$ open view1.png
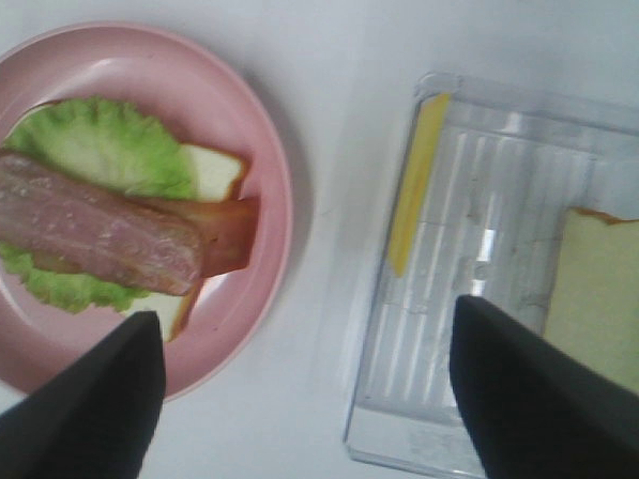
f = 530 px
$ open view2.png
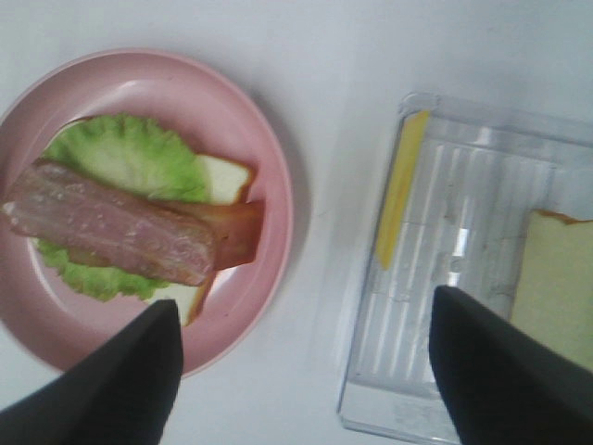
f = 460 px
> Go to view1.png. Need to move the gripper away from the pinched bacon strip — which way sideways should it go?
right
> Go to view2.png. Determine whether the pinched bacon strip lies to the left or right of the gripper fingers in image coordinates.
left
